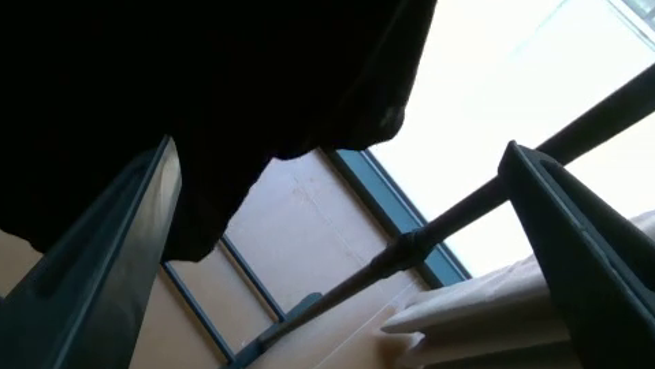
* **farthest of the point at (2,282) and the point at (484,264):** The point at (484,264).
* **d(the point at (182,284), the point at (484,264)):** 0.83 meters.
* **depth to the point at (182,284):** 1.10 meters.
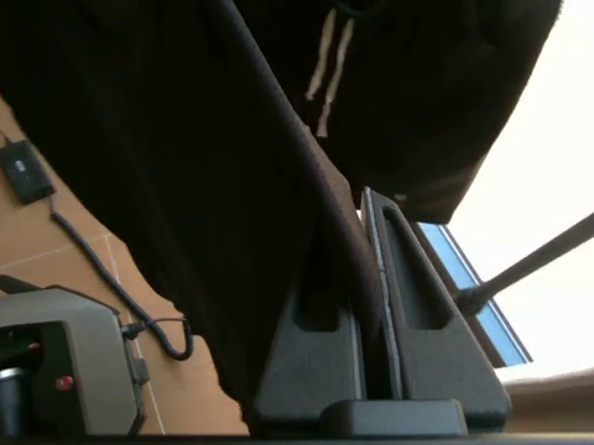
* **farthest of the point at (129,307) and the point at (477,216):** The point at (477,216).
* **d(the point at (454,270), the point at (509,351)):** 0.31 meters.
* **depth to the point at (371,135):** 0.59 meters.
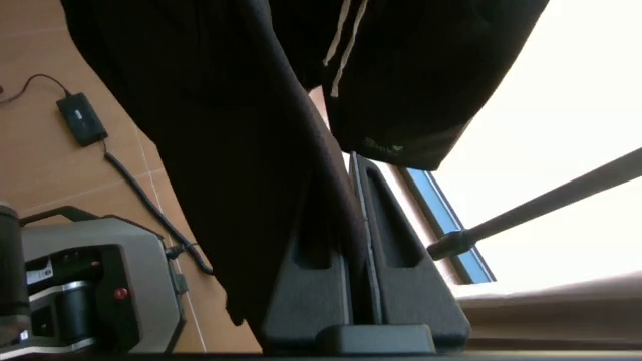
* **farthest of the point at (84,151) and the point at (76,245):** The point at (84,151).
* **d(the point at (56,18), the point at (18,149)):** 0.69 meters.
* **depth to the point at (56,18):** 1.47 meters.
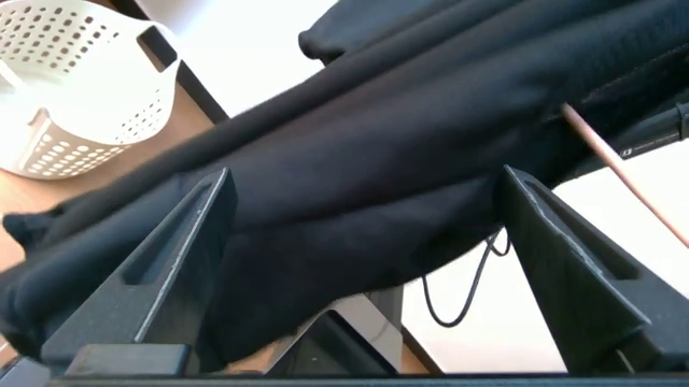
* **farthest of the point at (300,361) and the point at (221,100):** The point at (221,100).
* **d(the point at (6,160), the point at (258,86)):** 0.89 meters.
* **depth to the point at (206,76):** 1.52 meters.
